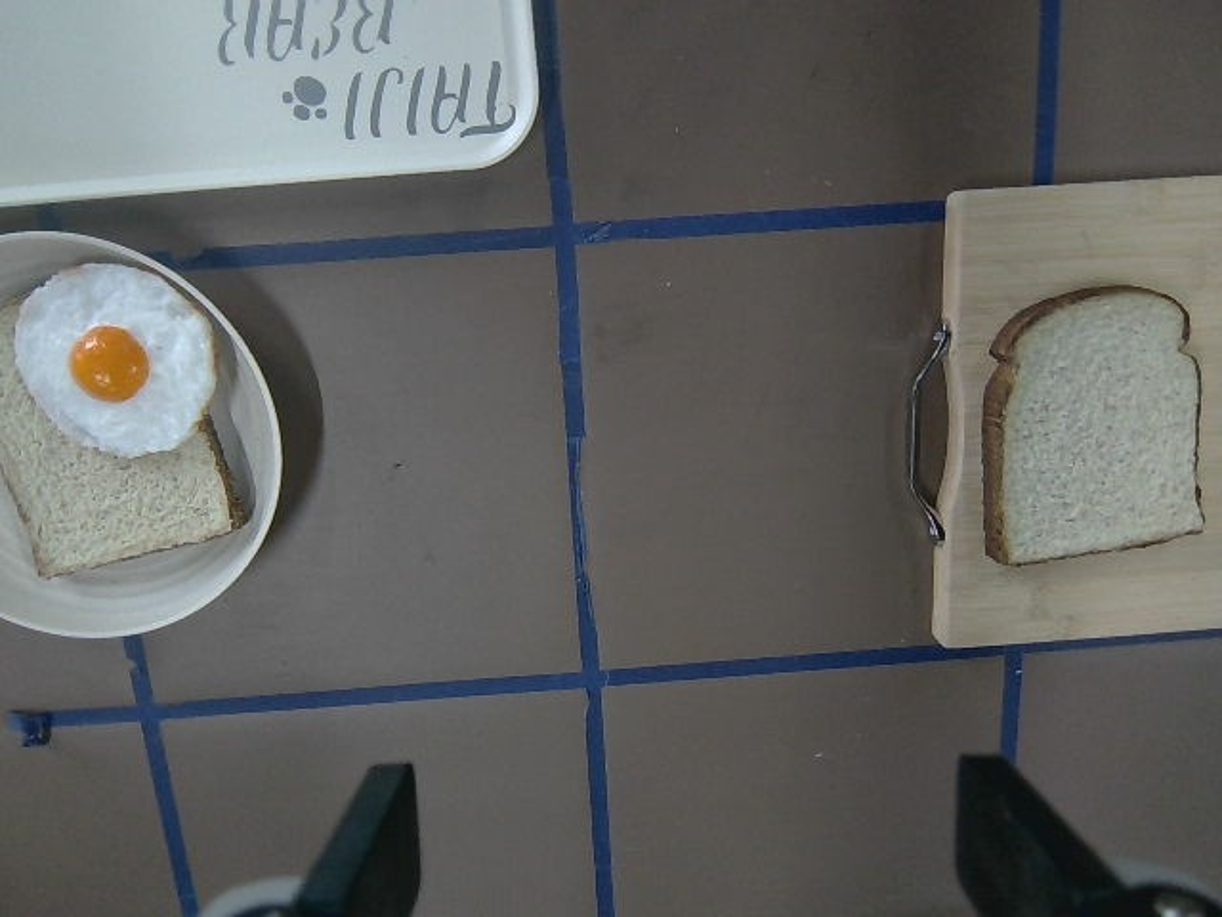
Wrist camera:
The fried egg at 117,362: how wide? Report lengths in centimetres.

A grasp on the fried egg at 117,362 requires a jaw opening of about 9.0 centimeters.

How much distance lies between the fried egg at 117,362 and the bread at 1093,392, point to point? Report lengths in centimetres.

From the fried egg at 117,362 to the bread at 1093,392 it is 46.2 centimeters.

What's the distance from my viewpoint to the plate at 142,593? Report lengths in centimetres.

The plate at 142,593 lies at roughly 44.9 centimeters from the camera.

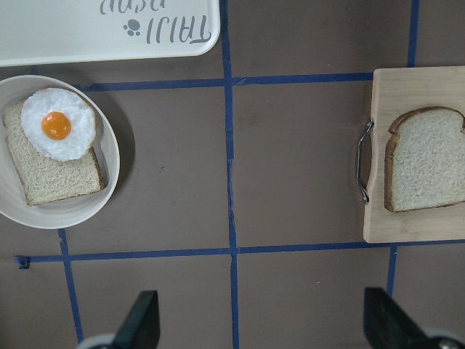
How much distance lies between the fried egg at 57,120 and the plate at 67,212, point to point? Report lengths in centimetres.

From the fried egg at 57,120 to the plate at 67,212 it is 12.7 centimeters.

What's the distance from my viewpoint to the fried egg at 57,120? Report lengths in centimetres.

The fried egg at 57,120 lies at roughly 40.7 centimeters from the camera.

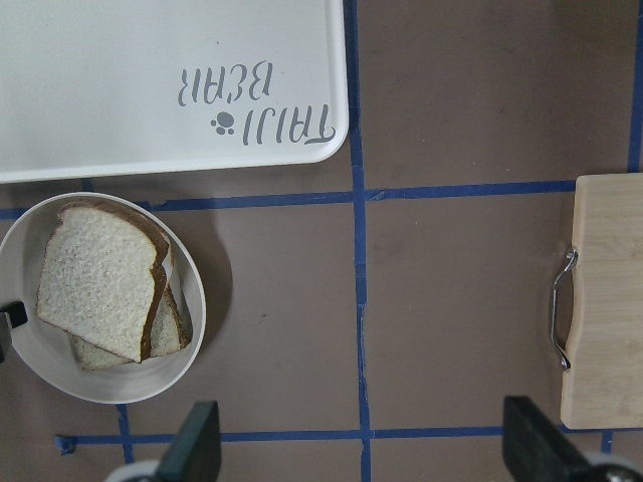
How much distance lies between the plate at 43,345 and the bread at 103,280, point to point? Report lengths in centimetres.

From the plate at 43,345 to the bread at 103,280 it is 10.9 centimeters.

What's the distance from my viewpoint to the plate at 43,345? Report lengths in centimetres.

The plate at 43,345 lies at roughly 44.2 centimeters from the camera.

